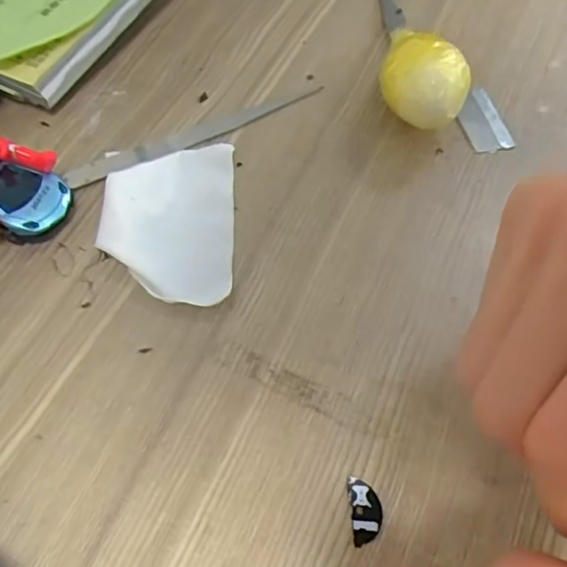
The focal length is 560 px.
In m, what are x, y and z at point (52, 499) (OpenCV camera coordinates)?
(-0.074, 0.069, 0.178)

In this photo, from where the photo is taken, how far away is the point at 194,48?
0.29m

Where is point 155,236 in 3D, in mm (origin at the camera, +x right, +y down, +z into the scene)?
(-51, -19, 222)

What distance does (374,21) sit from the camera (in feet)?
0.97

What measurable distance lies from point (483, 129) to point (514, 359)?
158 millimetres

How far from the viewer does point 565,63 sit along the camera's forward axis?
28.1 centimetres

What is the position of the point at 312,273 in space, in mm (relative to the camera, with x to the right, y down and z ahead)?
(11, -4, 221)

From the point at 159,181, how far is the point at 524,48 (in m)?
0.20

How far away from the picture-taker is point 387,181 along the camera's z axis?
0.808 ft

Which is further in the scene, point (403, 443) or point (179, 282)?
point (179, 282)

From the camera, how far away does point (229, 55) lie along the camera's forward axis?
28.8cm

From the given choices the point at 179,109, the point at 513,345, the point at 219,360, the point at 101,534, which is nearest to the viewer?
the point at 513,345

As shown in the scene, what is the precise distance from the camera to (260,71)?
0.935 ft

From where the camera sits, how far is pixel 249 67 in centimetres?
28.5

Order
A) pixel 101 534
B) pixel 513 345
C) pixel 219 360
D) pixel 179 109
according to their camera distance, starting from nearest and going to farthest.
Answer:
pixel 513 345 → pixel 101 534 → pixel 219 360 → pixel 179 109

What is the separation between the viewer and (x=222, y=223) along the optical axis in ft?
0.75

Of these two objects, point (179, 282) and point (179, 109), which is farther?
point (179, 109)

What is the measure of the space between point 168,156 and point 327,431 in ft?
0.46

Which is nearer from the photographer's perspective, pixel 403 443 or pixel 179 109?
pixel 403 443

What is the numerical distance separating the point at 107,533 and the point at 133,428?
0.03m

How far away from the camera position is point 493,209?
9.20 inches

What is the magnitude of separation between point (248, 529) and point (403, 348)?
82 mm

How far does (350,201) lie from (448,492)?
0.399 ft
